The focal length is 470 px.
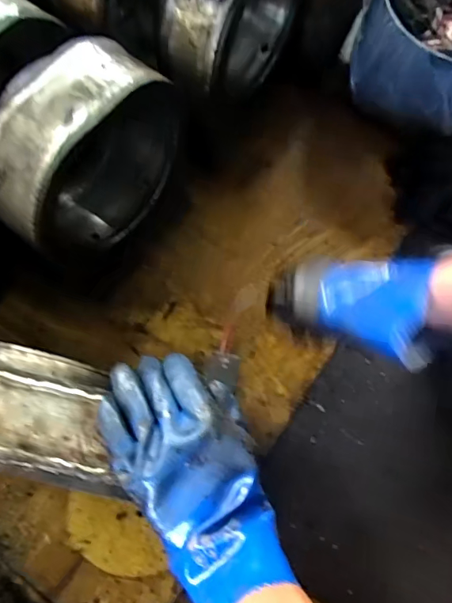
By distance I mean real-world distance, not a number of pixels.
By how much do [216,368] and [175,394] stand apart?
53 millimetres

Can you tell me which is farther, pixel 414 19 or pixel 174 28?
pixel 414 19

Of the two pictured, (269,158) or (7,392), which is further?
(269,158)

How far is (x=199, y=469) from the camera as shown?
1.226ft

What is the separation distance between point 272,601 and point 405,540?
405mm

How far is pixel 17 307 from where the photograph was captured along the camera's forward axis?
683mm

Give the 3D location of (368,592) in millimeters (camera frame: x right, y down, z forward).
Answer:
(176, 358, 582)

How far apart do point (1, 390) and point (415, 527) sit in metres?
0.541

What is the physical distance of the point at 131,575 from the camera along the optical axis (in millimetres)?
571

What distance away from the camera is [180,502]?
376 millimetres

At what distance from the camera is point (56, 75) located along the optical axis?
0.429 m

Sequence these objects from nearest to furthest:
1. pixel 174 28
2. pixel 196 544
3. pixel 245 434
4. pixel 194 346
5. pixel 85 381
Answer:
1. pixel 196 544
2. pixel 245 434
3. pixel 85 381
4. pixel 174 28
5. pixel 194 346

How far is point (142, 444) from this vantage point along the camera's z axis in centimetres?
38.4

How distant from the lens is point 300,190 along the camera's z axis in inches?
29.28

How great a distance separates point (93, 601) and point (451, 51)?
2.728 feet

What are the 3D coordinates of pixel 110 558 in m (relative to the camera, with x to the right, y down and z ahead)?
(-0.141, 0.314, 0.578)

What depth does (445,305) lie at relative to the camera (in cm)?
38.7

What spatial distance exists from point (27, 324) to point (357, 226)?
517 millimetres

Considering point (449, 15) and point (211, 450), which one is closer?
point (211, 450)

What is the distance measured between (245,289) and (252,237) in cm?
8.6

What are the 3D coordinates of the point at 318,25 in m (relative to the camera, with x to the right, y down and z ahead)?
(0.150, -0.447, 0.759)

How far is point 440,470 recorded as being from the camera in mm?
639

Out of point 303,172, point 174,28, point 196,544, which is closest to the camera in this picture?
point 196,544
